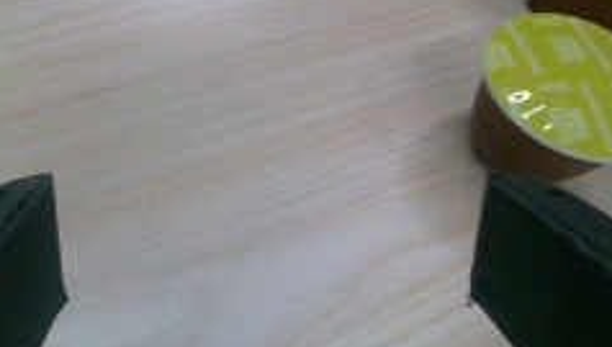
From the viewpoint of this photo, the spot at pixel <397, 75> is 209 mm away.
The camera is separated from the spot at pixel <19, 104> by 170 mm.
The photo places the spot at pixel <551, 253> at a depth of 84 mm.
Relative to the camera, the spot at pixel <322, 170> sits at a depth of 182 mm.
